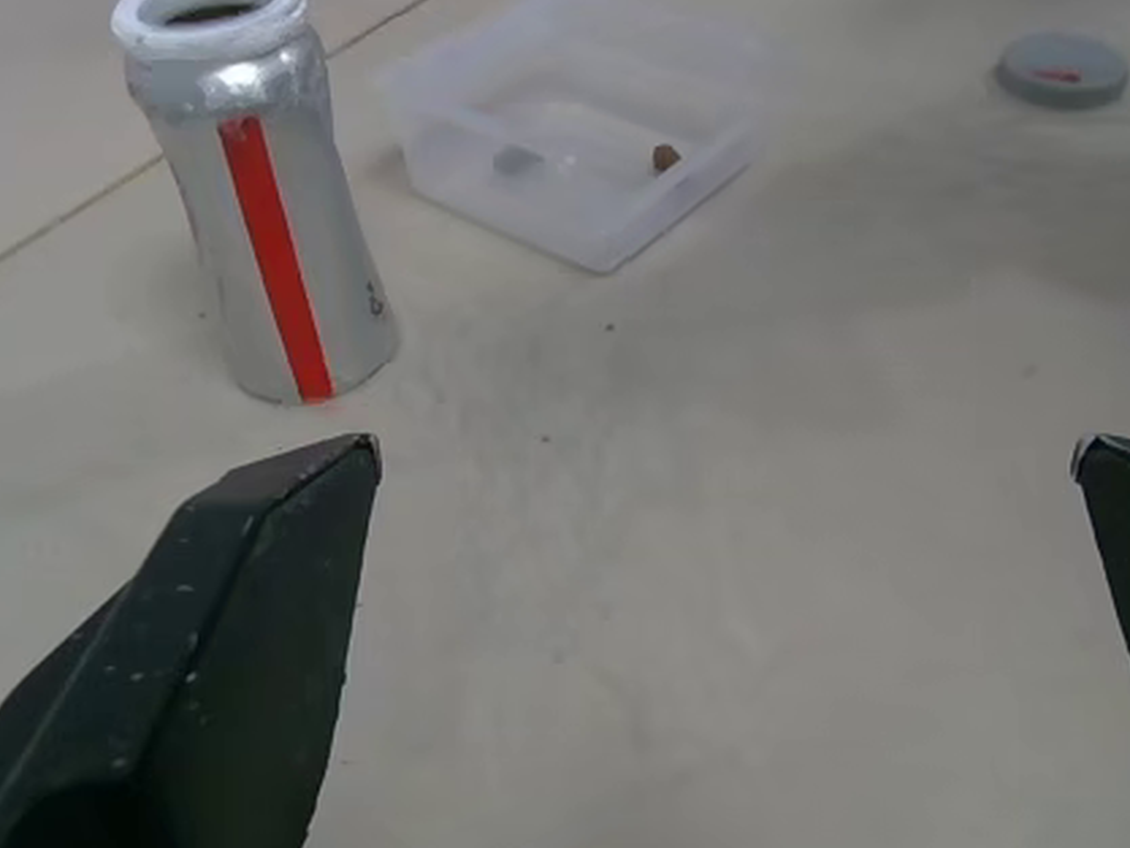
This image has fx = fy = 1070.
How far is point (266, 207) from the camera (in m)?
0.26
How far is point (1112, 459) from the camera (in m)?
0.10
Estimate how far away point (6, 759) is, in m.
0.06
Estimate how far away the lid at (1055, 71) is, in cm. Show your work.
Actual size: about 5.0 cm
Opposite edges: (995, 67), (1128, 77)
Apparent size = sqrt((1128 - 995)^2 + (77 - 67)^2) = 133 px
Distance from the camera = focal length * actual size / apparent size = 1070 * 5.0 / 133 = 40.2 cm
